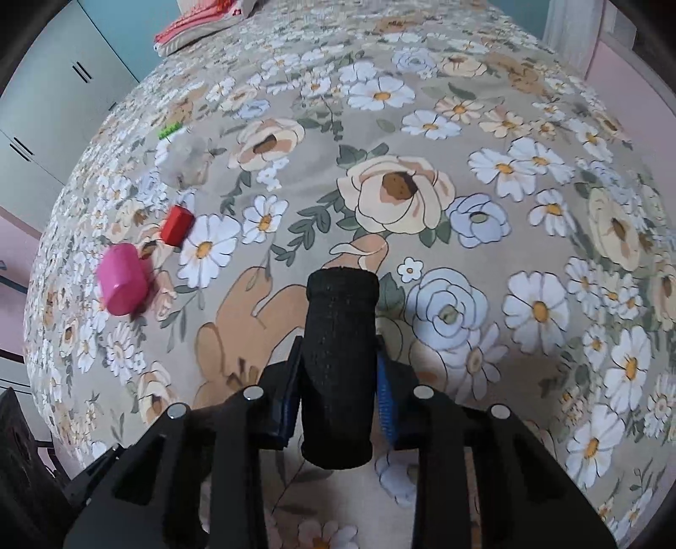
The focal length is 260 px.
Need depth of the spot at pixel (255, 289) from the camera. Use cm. That's 19.4 cm.
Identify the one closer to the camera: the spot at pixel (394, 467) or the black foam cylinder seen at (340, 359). The black foam cylinder seen at (340, 359), I think.
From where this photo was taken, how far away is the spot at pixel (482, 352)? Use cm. Close to 14.4 cm.
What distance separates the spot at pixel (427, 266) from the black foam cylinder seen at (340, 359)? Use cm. Around 10.4 cm, point to point.
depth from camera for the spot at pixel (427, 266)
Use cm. 17.0 cm, roughly.
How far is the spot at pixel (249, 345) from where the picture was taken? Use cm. Maybe 18.0 cm.
